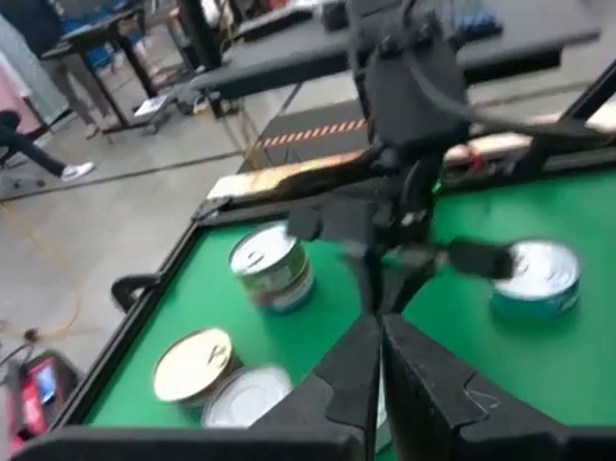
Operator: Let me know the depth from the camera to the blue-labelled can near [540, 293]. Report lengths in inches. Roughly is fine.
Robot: 16
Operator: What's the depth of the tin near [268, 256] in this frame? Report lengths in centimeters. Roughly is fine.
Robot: 49
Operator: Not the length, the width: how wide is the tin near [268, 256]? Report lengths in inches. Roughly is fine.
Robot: 3
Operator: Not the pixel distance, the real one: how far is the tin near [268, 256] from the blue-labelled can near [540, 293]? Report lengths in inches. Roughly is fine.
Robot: 11
